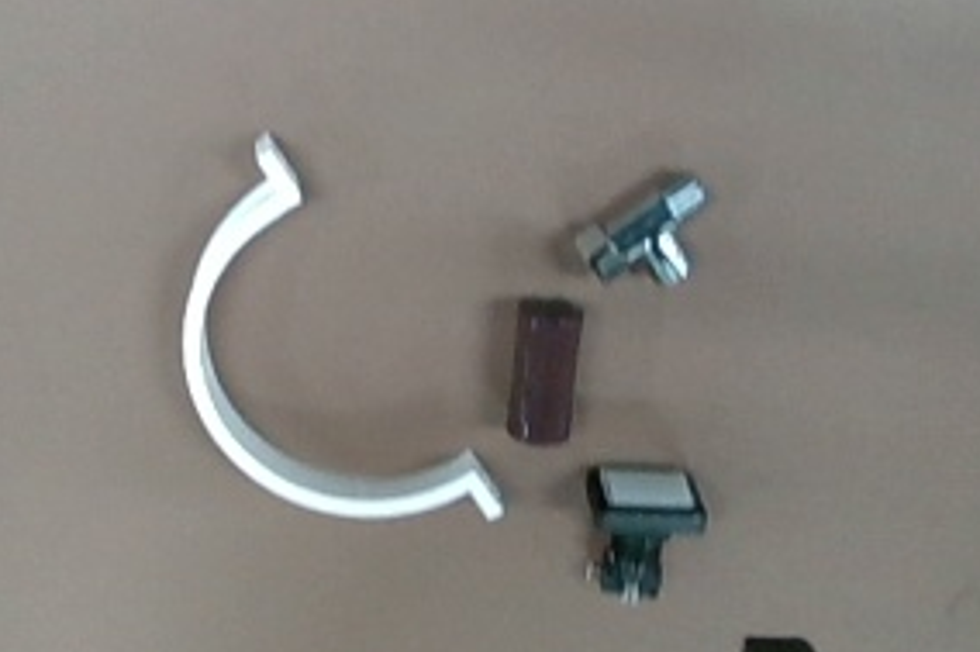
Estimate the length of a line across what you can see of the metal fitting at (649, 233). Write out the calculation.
Actual size ≈ 4.0 cm
Opposite edges: (632, 205), (679, 281)
Size in the image = sqrt((679 - 632)^2 + (281 - 205)^2) = 89 px
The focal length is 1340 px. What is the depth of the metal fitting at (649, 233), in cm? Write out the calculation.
Distance from the camera = focal length * actual size / size in the image = 1340 * 4.0 / 89 = 60.2 cm
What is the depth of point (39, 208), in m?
0.576
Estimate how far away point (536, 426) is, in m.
0.596
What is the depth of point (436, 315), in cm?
60.2
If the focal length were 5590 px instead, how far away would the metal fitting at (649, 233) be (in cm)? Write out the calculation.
Distance from the camera = focal length * actual size / size in the image = 5590 * 4.0 / 89 = 251.2 cm
